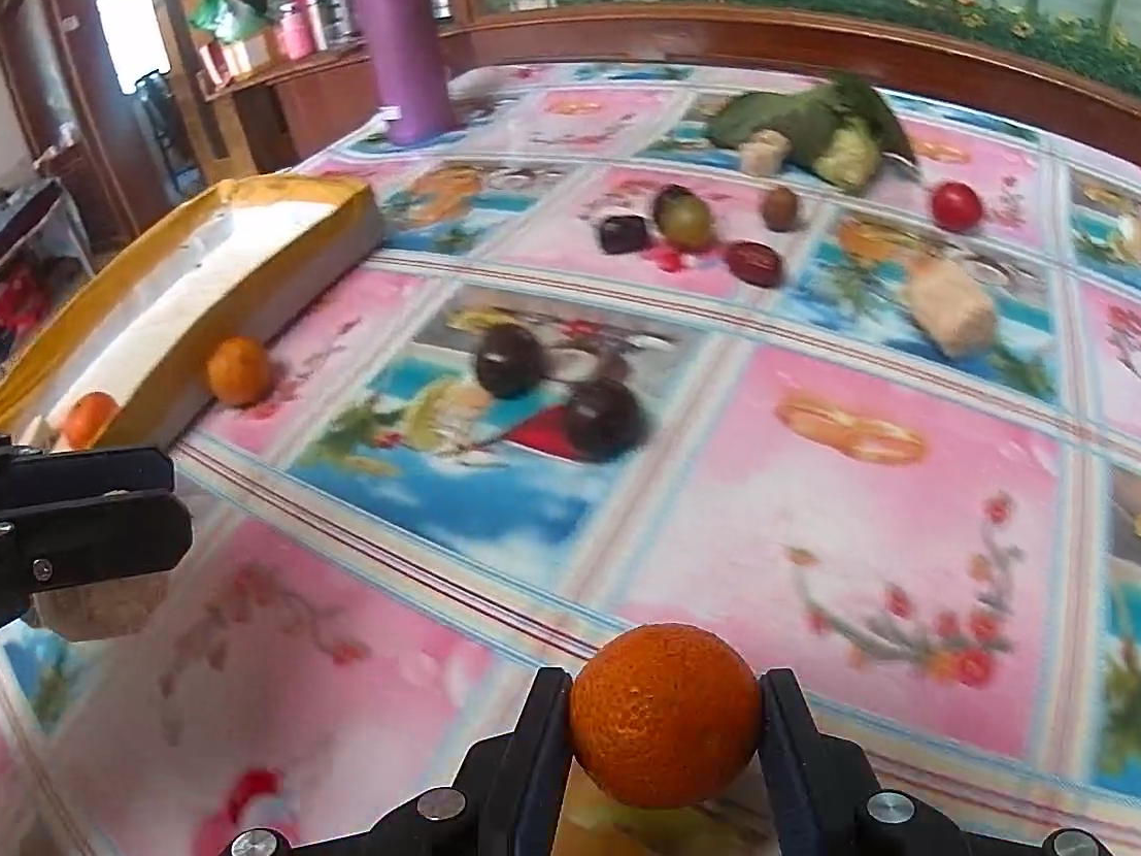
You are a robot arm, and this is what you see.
<question>If a grayscale depth render shows close things white and distant things black, which would be whiter, the orange near (665, 705) or the dark round fruit near (510, 361)?</question>
<answer>the orange</answer>
<question>If a lamp at the camera lit two equally pale objects, which would get less light, the dark round fruit near (510, 361) or the orange near (665, 705)?</question>
<answer>the dark round fruit</answer>
<question>Starting a slow upward pan at the bottom of the picture, which would a viewer see before the other: the dark round fruit near (510, 361) or the orange near (665, 705)?</question>
<answer>the orange</answer>
